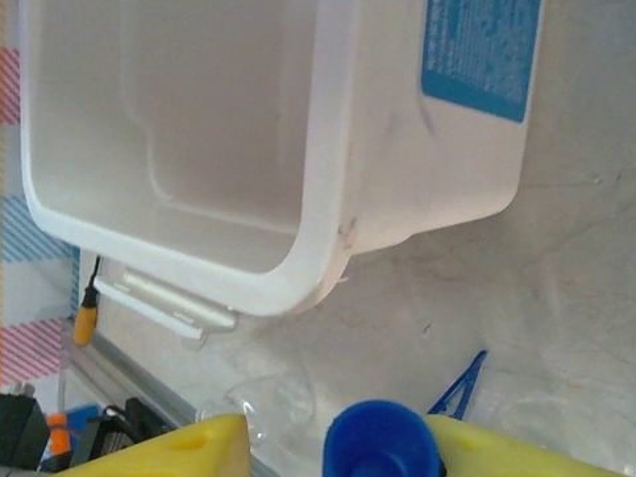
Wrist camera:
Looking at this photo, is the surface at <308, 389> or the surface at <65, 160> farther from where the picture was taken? The surface at <308, 389>.
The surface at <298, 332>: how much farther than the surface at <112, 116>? 0.086 meters.
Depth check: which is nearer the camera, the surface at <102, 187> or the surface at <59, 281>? The surface at <102, 187>.
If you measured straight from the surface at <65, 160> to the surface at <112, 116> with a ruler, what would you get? 0.038 meters.
